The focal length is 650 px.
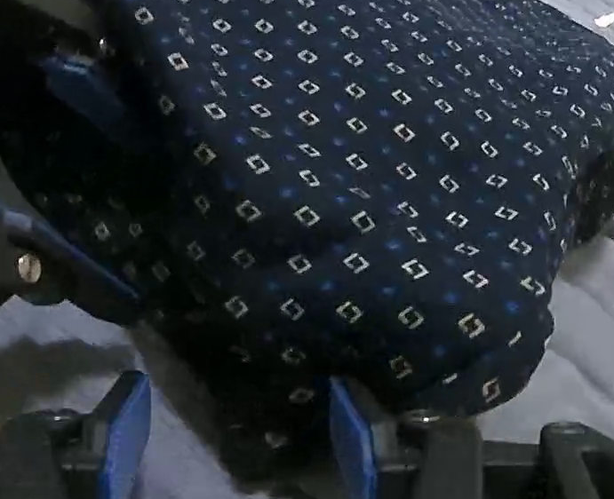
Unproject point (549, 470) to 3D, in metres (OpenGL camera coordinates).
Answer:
(0.037, -0.033, -0.091)

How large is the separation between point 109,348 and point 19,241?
0.208 ft

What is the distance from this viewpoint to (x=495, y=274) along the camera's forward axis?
6.21 inches

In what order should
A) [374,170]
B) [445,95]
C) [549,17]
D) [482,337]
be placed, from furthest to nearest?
1. [549,17]
2. [445,95]
3. [374,170]
4. [482,337]

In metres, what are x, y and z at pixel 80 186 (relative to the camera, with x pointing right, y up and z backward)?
(-0.071, 0.020, -0.200)

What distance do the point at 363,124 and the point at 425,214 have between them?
0.110ft

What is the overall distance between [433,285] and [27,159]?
0.444 ft

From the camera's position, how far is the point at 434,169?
178mm

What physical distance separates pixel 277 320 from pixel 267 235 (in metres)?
0.021

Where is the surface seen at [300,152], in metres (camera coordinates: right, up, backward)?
(-0.001, 0.025, -0.171)

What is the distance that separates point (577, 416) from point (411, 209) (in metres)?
0.110

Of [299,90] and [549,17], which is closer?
[299,90]

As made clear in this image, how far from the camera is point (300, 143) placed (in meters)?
0.174

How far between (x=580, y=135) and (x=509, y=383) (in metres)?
0.101

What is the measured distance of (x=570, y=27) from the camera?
0.314 metres

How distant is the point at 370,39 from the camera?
0.210 m

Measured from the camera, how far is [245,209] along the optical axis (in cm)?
16.2

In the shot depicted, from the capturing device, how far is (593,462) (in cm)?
9.2

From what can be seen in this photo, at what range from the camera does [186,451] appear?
18.7 centimetres

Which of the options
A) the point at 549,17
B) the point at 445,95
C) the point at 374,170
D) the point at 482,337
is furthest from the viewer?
the point at 549,17

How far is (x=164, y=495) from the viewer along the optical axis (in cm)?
17.7

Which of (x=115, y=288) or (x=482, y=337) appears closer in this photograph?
(x=482, y=337)
